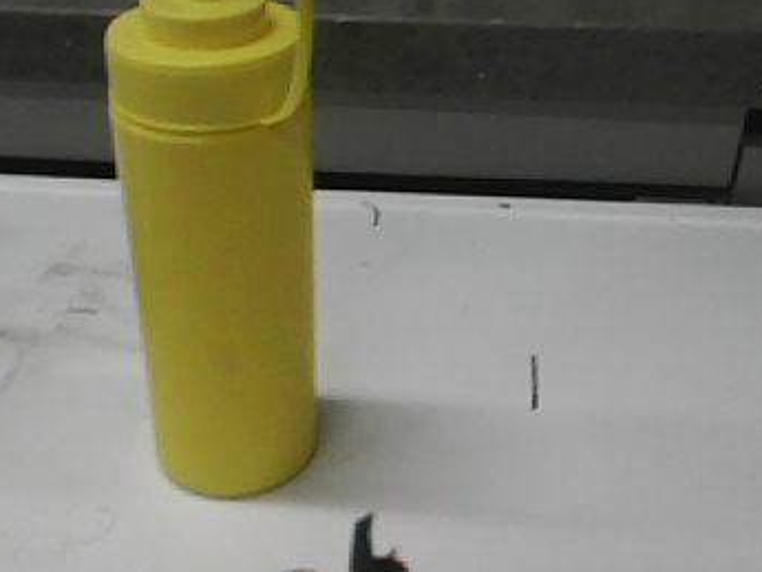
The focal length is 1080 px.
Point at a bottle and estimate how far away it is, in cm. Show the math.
Pixel: (210, 58)
Edges: (118, 174), (311, 172)
Size in pixels = √((311 - 118)² + (174 - 172)²) = 193 px
True size ≈ 6.0 cm
Distance = focal length · true size / size in pixels = 1080 · 6.0 / 193 = 33.6 cm
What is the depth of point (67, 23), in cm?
55.8
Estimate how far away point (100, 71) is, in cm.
57.3
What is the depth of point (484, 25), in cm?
52.9
